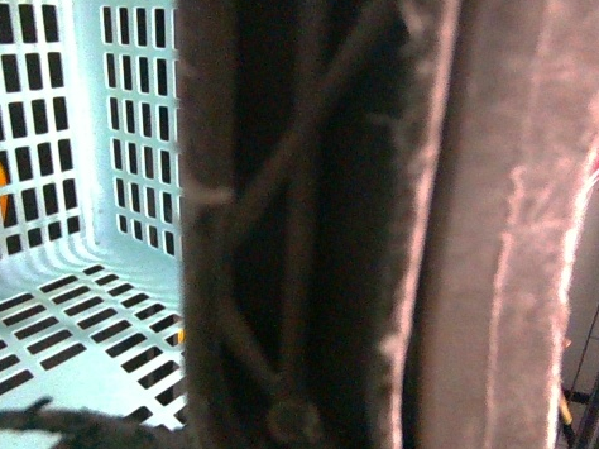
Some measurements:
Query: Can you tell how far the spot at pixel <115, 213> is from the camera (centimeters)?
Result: 36.2cm.
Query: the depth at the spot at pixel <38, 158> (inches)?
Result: 12.7in.
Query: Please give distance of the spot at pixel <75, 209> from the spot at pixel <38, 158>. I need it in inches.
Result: 1.8in.
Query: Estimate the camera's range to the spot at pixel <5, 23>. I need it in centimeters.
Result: 28.1cm.
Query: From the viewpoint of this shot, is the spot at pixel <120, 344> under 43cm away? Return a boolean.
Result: True
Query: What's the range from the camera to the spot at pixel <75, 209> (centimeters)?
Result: 35.4cm.
